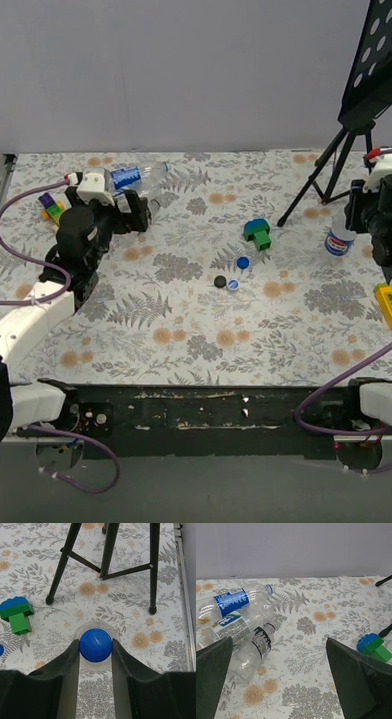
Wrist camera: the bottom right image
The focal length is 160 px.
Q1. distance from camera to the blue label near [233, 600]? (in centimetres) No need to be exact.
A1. Approx. 39 cm

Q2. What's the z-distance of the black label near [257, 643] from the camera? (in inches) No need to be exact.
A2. Approx. 13 in

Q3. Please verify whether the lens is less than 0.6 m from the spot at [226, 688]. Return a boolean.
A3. True

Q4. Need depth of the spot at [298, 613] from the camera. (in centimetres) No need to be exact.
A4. Approx. 48 cm

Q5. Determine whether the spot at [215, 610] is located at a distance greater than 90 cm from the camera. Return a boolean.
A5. False

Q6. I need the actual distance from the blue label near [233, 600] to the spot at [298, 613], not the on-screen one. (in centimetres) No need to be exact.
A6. Approx. 19 cm

